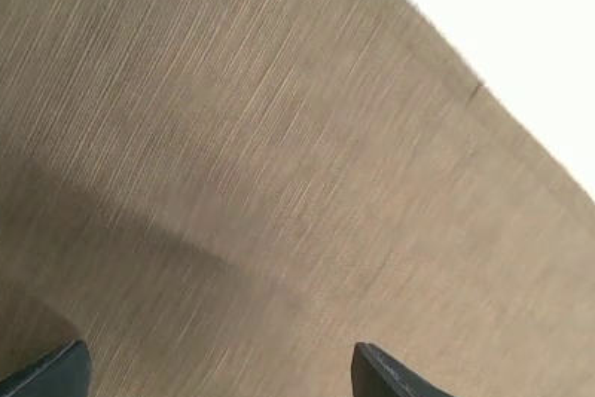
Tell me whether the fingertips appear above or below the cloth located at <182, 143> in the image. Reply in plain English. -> In the image, the fingertips are below the cloth located at <182, 143>.
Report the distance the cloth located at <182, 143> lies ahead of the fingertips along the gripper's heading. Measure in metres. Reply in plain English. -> Measured along the approach axis, the fingertips are short of the cloth located at <182, 143> by 0.04 metres.
